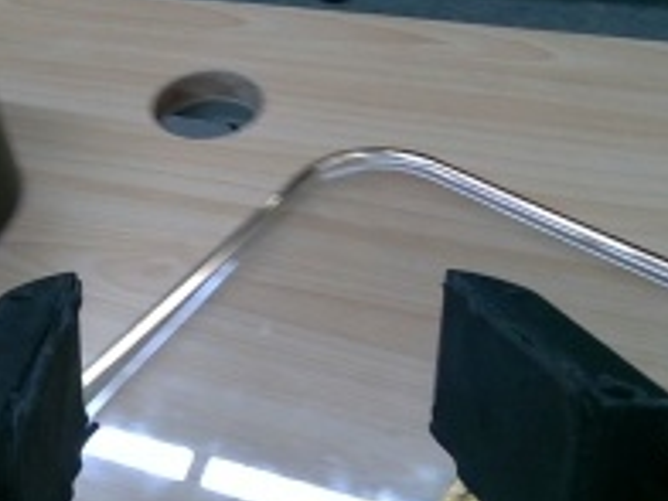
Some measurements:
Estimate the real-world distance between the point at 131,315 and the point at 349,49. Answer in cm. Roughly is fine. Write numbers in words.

eighteen centimetres

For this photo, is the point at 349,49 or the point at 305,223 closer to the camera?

the point at 305,223

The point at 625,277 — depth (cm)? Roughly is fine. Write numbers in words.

twenty-seven centimetres

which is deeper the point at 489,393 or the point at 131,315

the point at 131,315

